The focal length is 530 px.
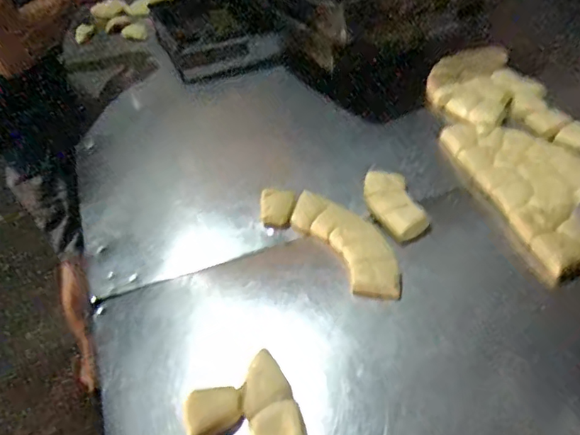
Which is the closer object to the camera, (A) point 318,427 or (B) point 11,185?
(A) point 318,427

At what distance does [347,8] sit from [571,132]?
414 millimetres

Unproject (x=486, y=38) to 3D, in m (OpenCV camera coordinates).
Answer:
(0.392, -0.356, 1.053)

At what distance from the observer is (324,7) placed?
87.6 cm

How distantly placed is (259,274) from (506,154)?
432 millimetres

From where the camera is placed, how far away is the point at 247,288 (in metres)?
0.665

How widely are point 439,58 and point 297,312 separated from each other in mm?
630

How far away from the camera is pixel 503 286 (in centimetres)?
62.7

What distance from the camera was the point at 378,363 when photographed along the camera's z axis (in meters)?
0.574

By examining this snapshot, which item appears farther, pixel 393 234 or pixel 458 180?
pixel 458 180

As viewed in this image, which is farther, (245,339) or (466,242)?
(466,242)

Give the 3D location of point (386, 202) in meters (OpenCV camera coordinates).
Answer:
(0.136, -0.022, 0.747)

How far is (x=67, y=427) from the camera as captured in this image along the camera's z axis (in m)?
0.565

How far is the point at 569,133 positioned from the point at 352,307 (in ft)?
1.609

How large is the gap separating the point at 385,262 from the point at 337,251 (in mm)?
68

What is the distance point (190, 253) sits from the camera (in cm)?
72.4

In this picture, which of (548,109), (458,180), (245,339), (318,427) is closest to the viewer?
(318,427)

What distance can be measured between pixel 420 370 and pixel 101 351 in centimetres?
36.8

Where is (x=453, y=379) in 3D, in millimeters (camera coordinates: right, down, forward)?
(171, 170, 554)

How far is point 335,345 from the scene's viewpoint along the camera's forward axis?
1.943 ft

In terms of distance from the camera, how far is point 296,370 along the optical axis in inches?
22.21

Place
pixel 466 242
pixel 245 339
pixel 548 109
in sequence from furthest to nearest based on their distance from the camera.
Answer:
pixel 548 109 > pixel 466 242 > pixel 245 339

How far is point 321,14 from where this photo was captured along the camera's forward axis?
88.4 centimetres
